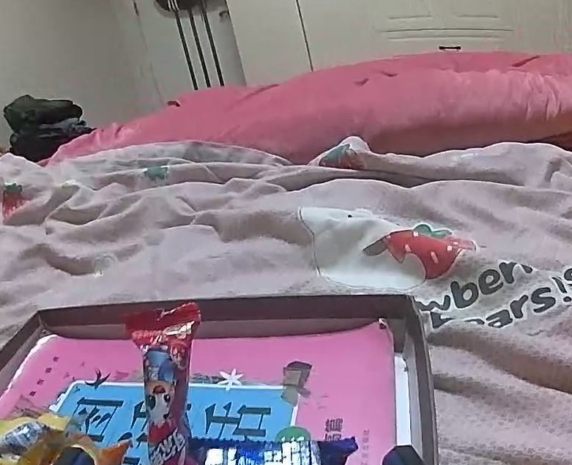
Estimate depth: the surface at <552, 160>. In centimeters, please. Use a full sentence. The range from the camera to the surface at <552, 160> is 46.0 cm.
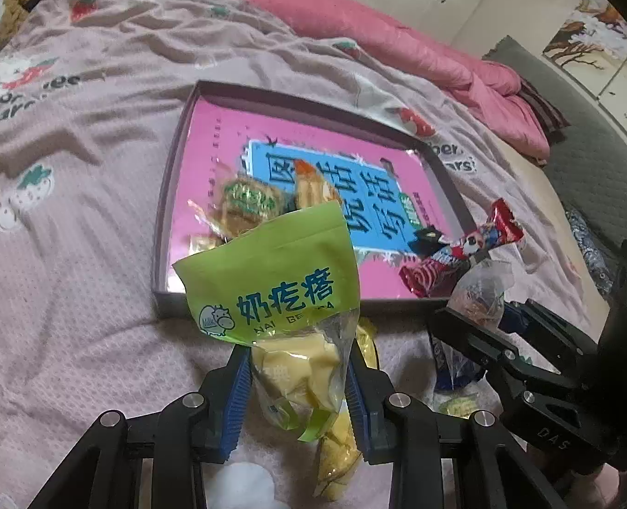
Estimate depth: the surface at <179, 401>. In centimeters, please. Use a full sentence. The range from the camera to the surface at <179, 401> is 7.1 cm.
